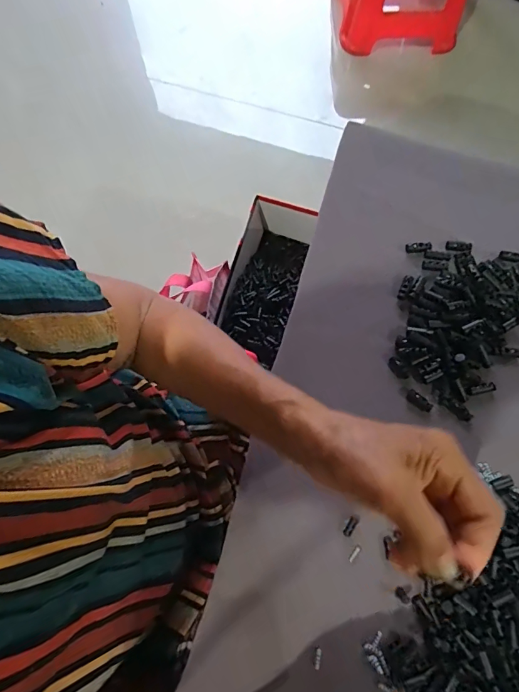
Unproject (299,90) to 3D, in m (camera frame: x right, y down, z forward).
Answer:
(0.174, -1.062, 1.697)

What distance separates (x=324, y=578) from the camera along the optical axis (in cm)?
33.6

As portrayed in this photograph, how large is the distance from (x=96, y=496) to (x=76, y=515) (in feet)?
0.049

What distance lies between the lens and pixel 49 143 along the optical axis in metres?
1.802

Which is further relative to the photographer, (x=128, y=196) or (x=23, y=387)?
(x=128, y=196)

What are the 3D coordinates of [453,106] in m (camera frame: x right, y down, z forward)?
(0.610, -0.747, 1.259)

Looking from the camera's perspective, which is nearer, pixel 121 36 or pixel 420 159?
pixel 420 159

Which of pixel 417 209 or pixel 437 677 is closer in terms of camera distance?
pixel 437 677

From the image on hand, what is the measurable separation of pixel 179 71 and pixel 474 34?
1.203 meters

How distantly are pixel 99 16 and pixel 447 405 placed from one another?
1.677 m

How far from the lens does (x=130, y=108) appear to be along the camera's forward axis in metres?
1.655

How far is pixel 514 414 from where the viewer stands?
0.364 metres

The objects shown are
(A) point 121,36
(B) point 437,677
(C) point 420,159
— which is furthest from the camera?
(A) point 121,36

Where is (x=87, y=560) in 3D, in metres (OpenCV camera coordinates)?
(-0.109, 0.137, 0.261)

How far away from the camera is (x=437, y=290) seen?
38.6 cm

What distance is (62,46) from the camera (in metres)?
1.519

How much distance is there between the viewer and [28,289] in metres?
0.206

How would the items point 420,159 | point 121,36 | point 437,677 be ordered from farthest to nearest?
point 121,36 → point 420,159 → point 437,677

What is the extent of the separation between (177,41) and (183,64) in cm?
8.5

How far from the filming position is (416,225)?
40.0 cm

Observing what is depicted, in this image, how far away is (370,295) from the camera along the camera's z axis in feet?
1.294

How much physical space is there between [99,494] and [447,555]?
201 mm

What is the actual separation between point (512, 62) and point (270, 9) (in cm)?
91.1
